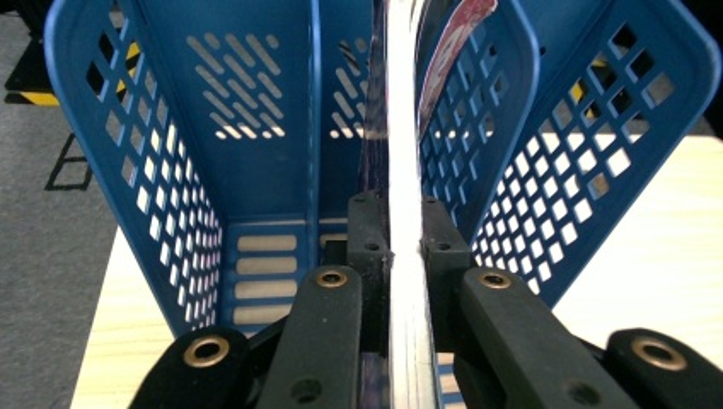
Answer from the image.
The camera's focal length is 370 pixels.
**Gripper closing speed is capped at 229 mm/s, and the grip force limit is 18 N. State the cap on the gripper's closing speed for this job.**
The gripper's closing speed is capped at 229 mm/s.

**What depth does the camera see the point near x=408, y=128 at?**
About 9.6 cm

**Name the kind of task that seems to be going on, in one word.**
Filing

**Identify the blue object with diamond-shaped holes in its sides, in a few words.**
A plastic file holder

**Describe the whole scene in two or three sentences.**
A black two-fingered gripper holds a thin, upright item with a white edge at a blue plastic holder with perforated sides and dividers. The holder stands on a light wooden surface. Grey carpet is visible to the left, along with some black and yellow equipment in the background.

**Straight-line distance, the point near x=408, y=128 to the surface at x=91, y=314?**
About 108.6 cm

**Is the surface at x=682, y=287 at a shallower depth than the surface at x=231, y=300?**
No

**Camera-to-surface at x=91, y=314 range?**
About 89.8 cm

